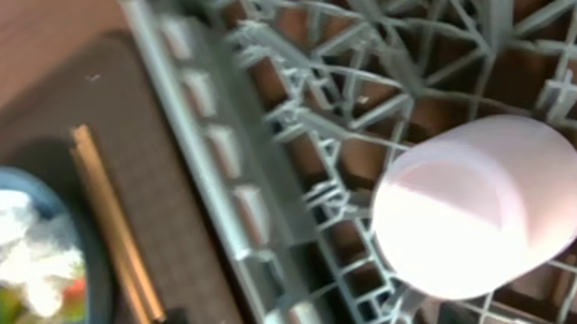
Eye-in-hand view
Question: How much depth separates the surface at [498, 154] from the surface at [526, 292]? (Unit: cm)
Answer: Approx. 10.0 cm

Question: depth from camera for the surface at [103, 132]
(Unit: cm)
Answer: Approx. 40.0 cm

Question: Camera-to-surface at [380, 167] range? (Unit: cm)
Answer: Approx. 30.4 cm

